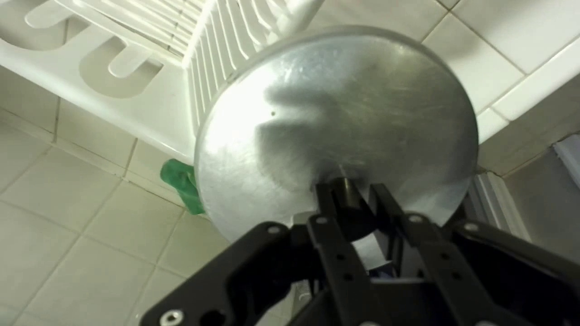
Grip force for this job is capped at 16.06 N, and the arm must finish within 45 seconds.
Question: In three-dimensional space, how far apart are the spot at (x=101, y=108) and the spot at (x=186, y=13)?
Answer: The distance is about 13.3 centimetres.

Question: What's the straight distance from the spot at (x=541, y=128) over to the lid at (x=335, y=113)?
Answer: I get 160.4 centimetres.

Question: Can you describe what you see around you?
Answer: A round, shiny metal lid is right in front of your black gripper, which is reaching in from the bottom of the view. Behind it are white tiles and a white plastic rack with slots, and a small green item sits to the left of the lid.

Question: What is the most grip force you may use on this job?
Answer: You may use at most 16.06 N of grip force.

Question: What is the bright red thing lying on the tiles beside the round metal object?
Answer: It's green, not red.

Question: Of the two, the spot at (x=2, y=213) and the spot at (x=541, y=128), which is closest to the camera?
Answer: The spot at (x=2, y=213).

Question: What distance is the lid at (x=335, y=113) from the camera at?
Answer: 15.5 centimetres, roughly.

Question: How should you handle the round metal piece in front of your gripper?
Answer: Grip it firmly by the part at its center and keep it level as you lift so it doesn't slip or bang against the tiles.

